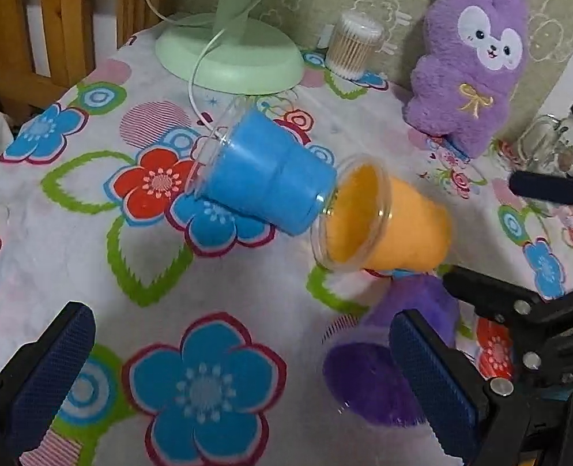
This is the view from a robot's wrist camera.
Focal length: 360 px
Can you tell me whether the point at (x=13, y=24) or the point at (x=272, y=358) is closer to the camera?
the point at (x=272, y=358)
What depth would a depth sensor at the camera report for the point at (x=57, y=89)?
52.7cm
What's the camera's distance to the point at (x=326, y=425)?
18.4cm
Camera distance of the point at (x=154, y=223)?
22.4cm
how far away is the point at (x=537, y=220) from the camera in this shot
37.6cm
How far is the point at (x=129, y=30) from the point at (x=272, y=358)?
46.7cm
